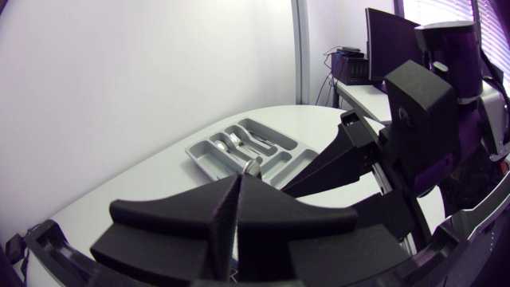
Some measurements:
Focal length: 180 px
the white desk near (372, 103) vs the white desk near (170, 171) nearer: the white desk near (170, 171)
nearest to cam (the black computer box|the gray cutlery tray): the gray cutlery tray
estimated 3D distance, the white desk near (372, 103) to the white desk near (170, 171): 104.2 cm
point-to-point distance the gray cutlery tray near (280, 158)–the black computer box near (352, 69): 91.7 cm
